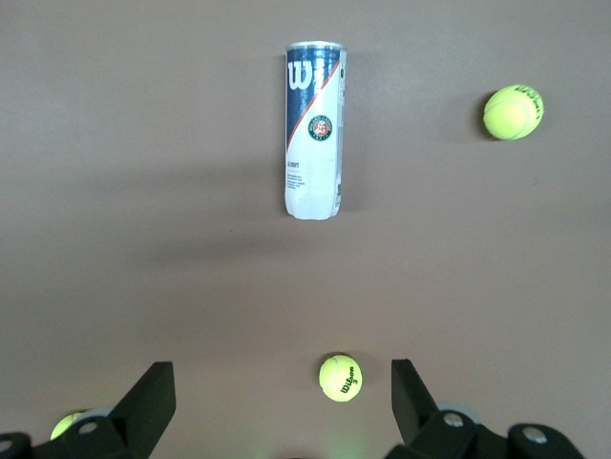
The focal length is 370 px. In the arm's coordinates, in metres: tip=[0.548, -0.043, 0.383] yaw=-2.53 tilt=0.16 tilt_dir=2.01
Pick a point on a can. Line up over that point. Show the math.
Can: pixel (315, 62)
Spot straight below the gripper: (303, 208)
Offset right in the picture ≈ 0.017 m
Offset up in the picture ≈ 0.172 m
Picture right, in the arm's axes = (cos(yaw), sin(yaw)) = (cos(-2.53), sin(-2.53)) = (-0.819, -0.574)
Picture up, in the arm's axes = (-sin(yaw), cos(yaw)) = (0.574, -0.819)
Move = offset right × picture right + offset up × picture up = 0.017 × (-0.819, -0.574) + 0.172 × (0.574, -0.819) = (0.085, -0.151) m
Target = tip + move = (0.548, -0.043) + (0.085, -0.151) = (0.633, -0.194) m
Length of the move = √(0.085² + (-0.151)²) = 0.173 m
Lined up already (within 0.02 m)? 0.173 ≥ 0.02, so no
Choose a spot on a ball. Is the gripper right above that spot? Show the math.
Ball: pixel (514, 110)
Spot straight below the gripper: (303, 208)
Offset right in the picture ≈ 0.261 m
Offset up in the picture ≈ 0.120 m
Picture right, in the arm's axes = (cos(yaw), sin(yaw)) = (cos(-2.53), sin(-2.53)) = (-0.819, -0.574)
Picture up, in the arm's axes = (-sin(yaw), cos(yaw)) = (0.574, -0.819)
Move = offset right × picture right + offset up × picture up = 0.261 × (-0.819, -0.574) + 0.120 × (0.574, -0.819) = (-0.145, -0.248) m
Target = tip + move = (0.548, -0.043) + (-0.145, -0.248) = (0.403, -0.291) m
Length of the move = √((-0.145)² + (-0.248)²) = 0.287 m
Lined up (within 0.02 m)? 0.287 ≥ 0.02, so no
